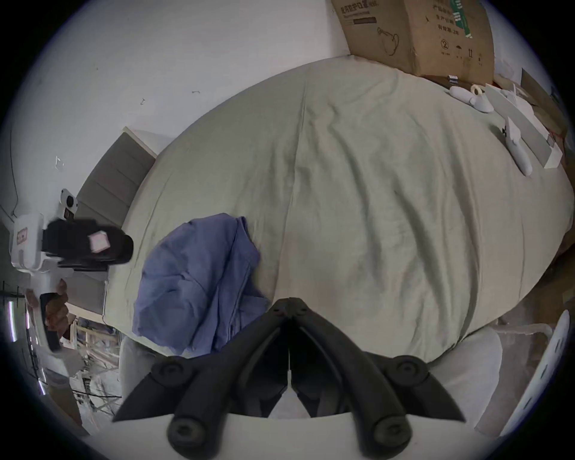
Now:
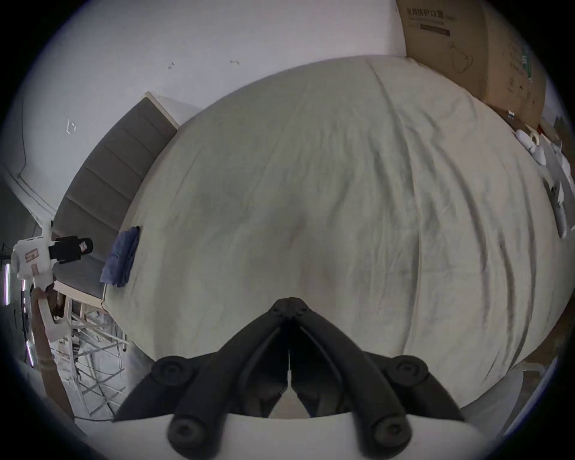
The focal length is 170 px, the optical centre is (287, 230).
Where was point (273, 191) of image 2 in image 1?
[205, 197]
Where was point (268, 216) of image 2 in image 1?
[201, 214]
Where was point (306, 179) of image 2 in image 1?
[225, 183]
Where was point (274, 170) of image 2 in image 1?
[209, 182]
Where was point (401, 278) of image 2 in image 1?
[272, 237]
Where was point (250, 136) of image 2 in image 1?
[200, 159]
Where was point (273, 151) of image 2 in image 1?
[211, 168]
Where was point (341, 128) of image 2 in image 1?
[256, 138]
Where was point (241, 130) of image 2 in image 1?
[196, 155]
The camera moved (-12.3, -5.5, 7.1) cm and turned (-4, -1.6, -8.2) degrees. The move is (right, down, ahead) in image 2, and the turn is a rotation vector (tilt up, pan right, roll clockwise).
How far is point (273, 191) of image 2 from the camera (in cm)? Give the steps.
In image 1: (205, 197)
Lens distortion: too large to triangulate
Estimated depth ≈ 24.5 cm
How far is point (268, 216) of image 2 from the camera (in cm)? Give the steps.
In image 1: (201, 214)
Lens distortion: too large to triangulate
Estimated depth ≈ 22.9 cm
